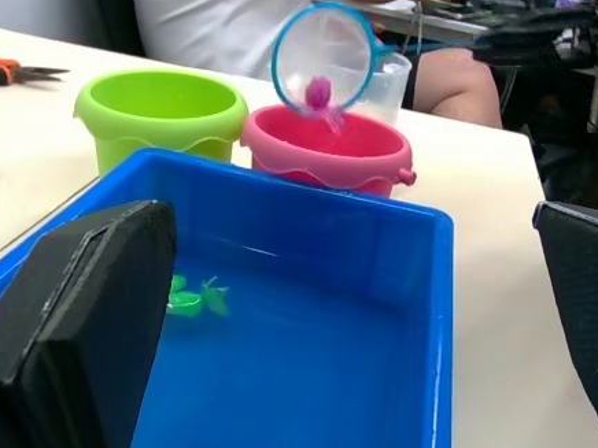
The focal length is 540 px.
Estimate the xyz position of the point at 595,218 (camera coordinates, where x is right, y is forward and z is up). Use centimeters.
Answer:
(4.4, 7.9, 0.1)

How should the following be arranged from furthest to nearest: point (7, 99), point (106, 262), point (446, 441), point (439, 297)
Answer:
point (7, 99) → point (439, 297) → point (446, 441) → point (106, 262)

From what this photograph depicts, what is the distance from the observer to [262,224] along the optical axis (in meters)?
0.331

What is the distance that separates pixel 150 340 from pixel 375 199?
9.46 inches

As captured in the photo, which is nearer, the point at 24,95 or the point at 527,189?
the point at 527,189

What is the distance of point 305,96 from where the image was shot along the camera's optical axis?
36.0cm

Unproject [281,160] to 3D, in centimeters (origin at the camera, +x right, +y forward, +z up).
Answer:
(-1.1, 32.1, 3.7)

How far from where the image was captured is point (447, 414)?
0.624ft

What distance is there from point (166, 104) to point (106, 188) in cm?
15.7

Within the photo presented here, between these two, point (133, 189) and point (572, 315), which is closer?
point (572, 315)

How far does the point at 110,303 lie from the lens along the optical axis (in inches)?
2.60

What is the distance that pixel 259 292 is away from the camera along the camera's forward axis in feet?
1.082

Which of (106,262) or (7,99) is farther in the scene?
(7,99)

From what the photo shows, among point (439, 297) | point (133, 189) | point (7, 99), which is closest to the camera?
point (439, 297)

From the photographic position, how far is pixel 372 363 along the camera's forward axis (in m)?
0.292

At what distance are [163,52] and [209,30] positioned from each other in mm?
94

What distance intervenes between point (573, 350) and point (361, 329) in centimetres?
23.3

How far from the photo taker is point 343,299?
1.091 ft

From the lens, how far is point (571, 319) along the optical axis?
86mm

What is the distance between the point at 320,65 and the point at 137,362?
1.023 ft

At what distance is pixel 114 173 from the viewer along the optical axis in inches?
12.00

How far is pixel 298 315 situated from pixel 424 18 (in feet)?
3.318

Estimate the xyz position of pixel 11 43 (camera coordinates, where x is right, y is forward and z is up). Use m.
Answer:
(-0.378, 0.720, 0.238)
